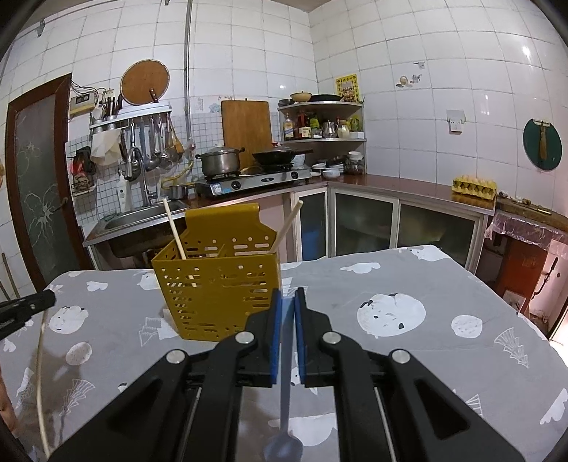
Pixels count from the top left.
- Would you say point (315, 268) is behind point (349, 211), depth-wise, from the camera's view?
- No.
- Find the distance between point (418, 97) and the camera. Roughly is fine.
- Roughly 4 feet.
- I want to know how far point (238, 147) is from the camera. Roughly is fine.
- Roughly 5 feet.
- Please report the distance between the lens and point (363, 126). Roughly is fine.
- Roughly 6 feet.
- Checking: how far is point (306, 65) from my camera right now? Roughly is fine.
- Roughly 6 feet.
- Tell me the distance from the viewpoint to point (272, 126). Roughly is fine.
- Roughly 6 feet.
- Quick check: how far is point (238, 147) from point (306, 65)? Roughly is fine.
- Roughly 4 feet.
